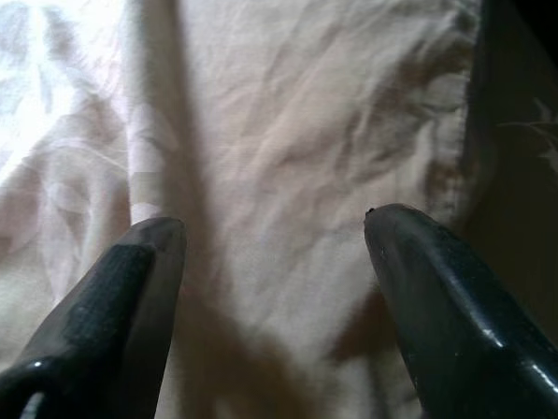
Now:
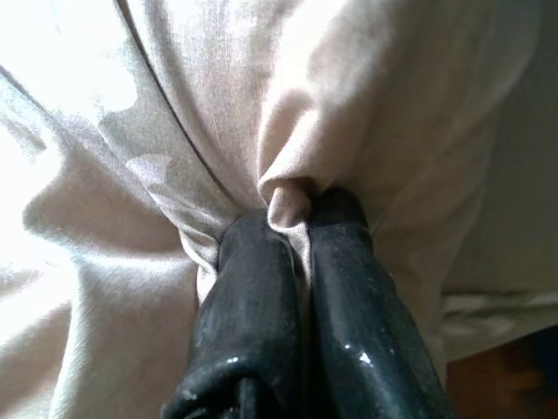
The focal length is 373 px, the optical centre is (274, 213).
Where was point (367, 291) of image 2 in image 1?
on the gripper
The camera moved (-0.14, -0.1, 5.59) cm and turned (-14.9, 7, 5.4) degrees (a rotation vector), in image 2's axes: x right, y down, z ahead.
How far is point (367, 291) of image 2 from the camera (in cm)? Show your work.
Same point in image 1: it moves with the camera, so can't triangulate
Estimated depth ≈ 6.0 cm
